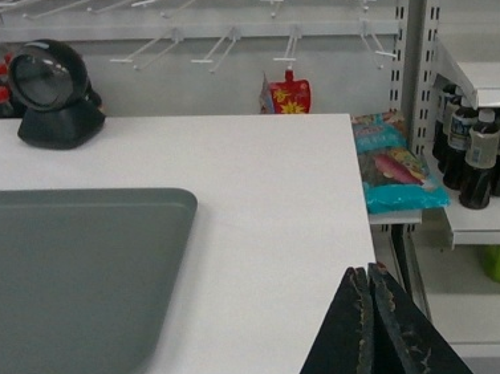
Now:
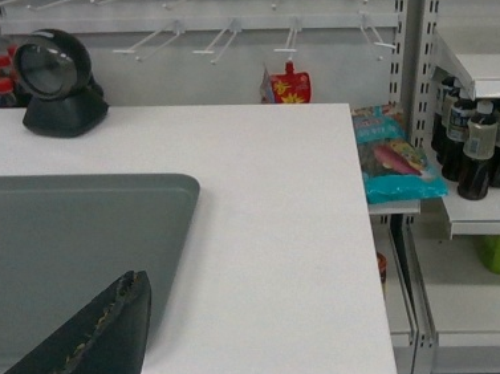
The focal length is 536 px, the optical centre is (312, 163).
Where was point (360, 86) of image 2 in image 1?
[360, 94]
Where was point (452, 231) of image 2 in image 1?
[454, 241]
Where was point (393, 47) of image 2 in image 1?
[394, 55]
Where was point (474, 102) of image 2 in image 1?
[476, 111]
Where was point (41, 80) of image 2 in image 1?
[36, 91]
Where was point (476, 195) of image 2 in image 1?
[478, 204]
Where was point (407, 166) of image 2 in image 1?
[409, 175]
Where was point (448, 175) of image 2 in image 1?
[450, 184]
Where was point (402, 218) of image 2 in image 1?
[403, 226]
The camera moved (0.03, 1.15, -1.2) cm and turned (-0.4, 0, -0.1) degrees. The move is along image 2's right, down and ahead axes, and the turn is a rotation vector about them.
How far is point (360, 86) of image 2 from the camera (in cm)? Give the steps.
Match in image 1: (360, 94)
Lens distortion: small
Without the rotation = (360, 94) rotated by (0.4, 0, 0.1) degrees = (360, 90)
Parallax in y = 90 - 86 = 4 px, too small to triangulate
Depth ~ 123.7 cm
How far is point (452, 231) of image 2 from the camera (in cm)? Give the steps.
Match in image 1: (454, 241)
Lens distortion: small
Without the rotation = (454, 241) rotated by (0.4, 0, 0.1) degrees = (454, 237)
Parallax in y = 237 - 231 = 6 px, too small to triangulate
Depth ~ 104.4 cm
